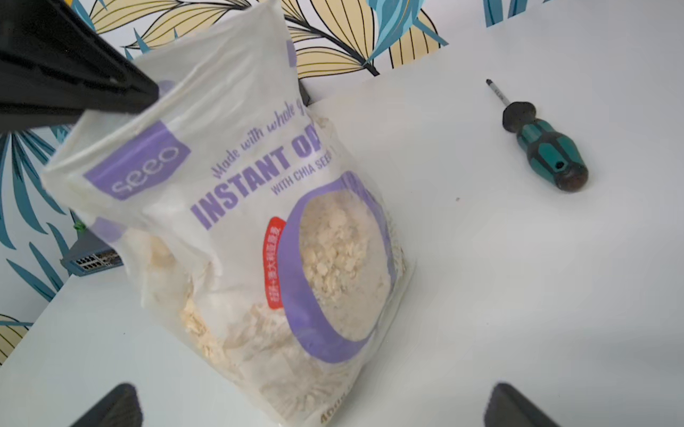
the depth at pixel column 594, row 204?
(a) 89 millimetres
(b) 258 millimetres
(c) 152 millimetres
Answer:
b
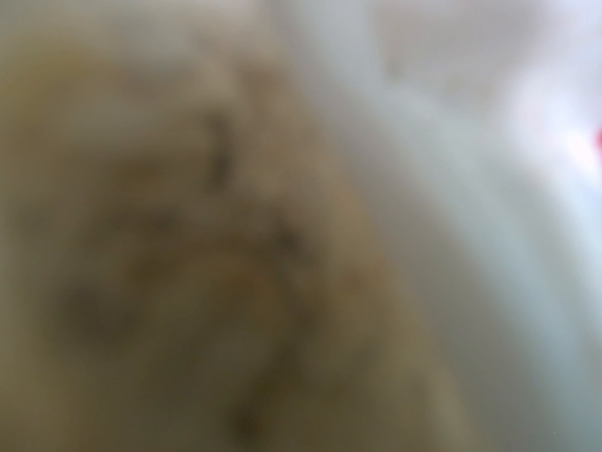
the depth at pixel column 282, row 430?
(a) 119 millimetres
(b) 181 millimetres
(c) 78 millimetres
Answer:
c
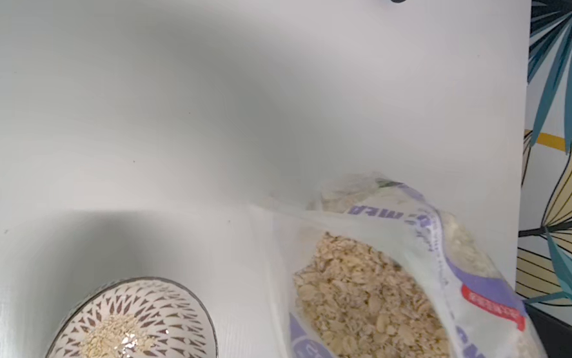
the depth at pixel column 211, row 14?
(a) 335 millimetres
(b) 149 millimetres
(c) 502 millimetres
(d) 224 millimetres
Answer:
a
